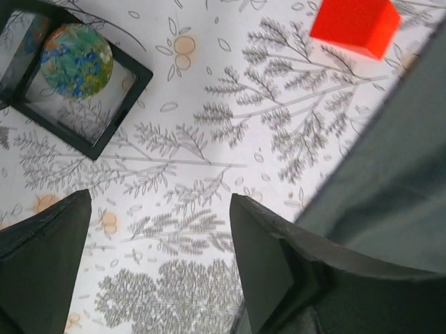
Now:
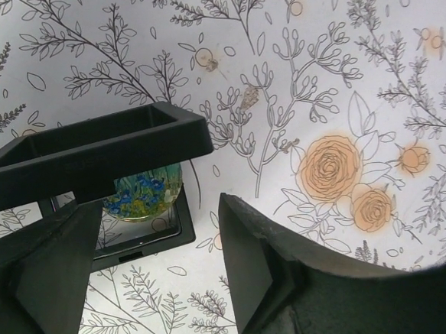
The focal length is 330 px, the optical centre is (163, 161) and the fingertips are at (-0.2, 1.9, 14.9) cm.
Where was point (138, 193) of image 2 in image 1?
[84, 70]
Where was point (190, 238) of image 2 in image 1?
[149, 77]
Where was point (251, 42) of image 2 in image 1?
out of view
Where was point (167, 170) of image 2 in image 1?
[88, 40]
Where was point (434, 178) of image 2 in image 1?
out of view
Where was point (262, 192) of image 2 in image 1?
out of view
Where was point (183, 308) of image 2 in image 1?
[196, 130]
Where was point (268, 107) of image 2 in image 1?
out of view
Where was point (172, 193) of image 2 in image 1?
[105, 53]
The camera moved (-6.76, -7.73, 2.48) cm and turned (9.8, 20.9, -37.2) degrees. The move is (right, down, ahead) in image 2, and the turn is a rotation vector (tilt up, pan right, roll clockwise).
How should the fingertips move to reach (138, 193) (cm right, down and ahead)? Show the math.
Match in image 1: (84, 70)
Lens distortion: small
With the camera's turn undone = (84, 70) rotated by (-9.8, -20.9, 37.2) degrees = (19, 47)
Parallax in y = 47 − 193 = -146 px
Pixels from centre = 47 − 161 = -114 px
Depth = (focal length × move down − pixels from centre × move ahead) / parallax = (330 × (-7.73) − (-114) × 2.48) / (-146) = (-2550.9 − (-282.72)) / (-146) = -2268.18 / (-146) = 15.5 cm
Right of the camera = (x − centre x) × depth / focal length = (138 − 163) × 15.5 / 330 = -1.2 cm
Down from the camera = (y − centre y) × depth / focal length = (193 − 161) × 15.5 / 330 = 1.5 cm
From the fingertips = (right, down, depth) − fingertips = (-1.2, 1.5, 15.5) − (-0.2, 1.9, 14.9) = (-1.0, -0.4, 0.6) cm
Is that point where the fingertips would close? maybe
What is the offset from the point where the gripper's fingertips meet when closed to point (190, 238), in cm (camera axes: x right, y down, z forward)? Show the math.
Match in image 1: (149, 77)
Lens distortion: small
With the camera's turn undone = (149, 77) rotated by (-9.8, -20.9, 37.2) degrees = (71, 99)
Parallax in y = 99 − 238 = -139 px
Pixels from centre = 99 − 161 = -62 px
Depth = (focal length × move down − pixels from centre × move ahead) / parallax = (330 × (-7.73) − (-62) × 2.48) / (-139) = (-2550.9 − (-153.76)) / (-139) = -2397.14 / (-139) = 17.2 cm
Right of the camera = (x − centre x) × depth / focal length = (190 − 163) × 17.2 / 330 = 1.4 cm
Down from the camera = (y − centre y) × depth / focal length = (238 − 161) × 17.2 / 330 = 4.0 cm
From the fingertips = (right, down, depth) − fingertips = (1.4, 4.0, 17.2) − (-0.2, 1.9, 14.9) = (1.6, 2.1, 2.3) cm
Is that point where the fingertips would close? no
